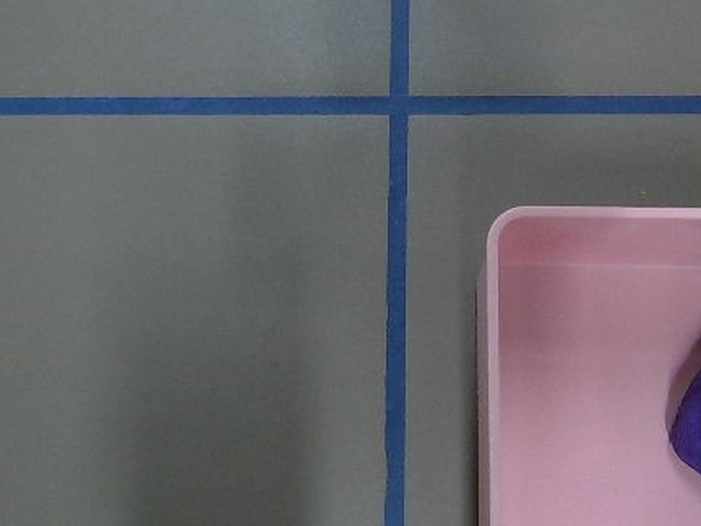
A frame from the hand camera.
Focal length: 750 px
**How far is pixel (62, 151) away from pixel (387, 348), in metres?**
0.206 m

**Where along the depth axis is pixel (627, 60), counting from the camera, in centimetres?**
39.9 cm

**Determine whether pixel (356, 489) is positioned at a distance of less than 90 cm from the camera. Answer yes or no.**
yes

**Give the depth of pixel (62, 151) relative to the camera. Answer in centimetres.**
40.7 cm

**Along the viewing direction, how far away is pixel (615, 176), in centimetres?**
39.3 cm

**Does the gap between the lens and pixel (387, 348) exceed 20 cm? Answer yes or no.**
yes

